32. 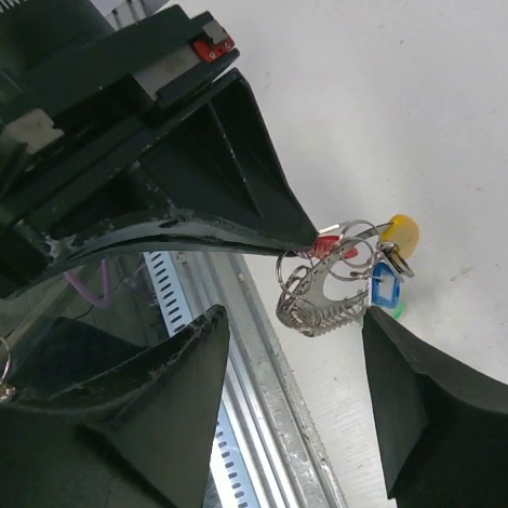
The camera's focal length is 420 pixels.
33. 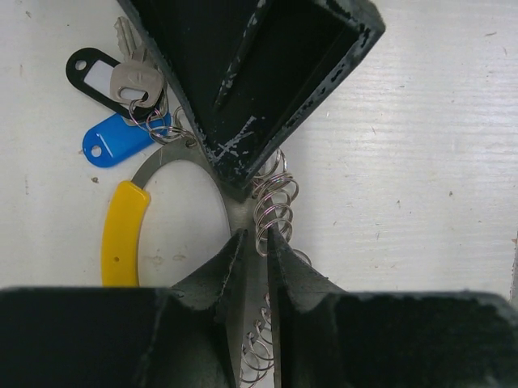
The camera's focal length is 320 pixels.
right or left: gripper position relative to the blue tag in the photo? right
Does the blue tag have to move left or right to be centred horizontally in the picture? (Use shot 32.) left
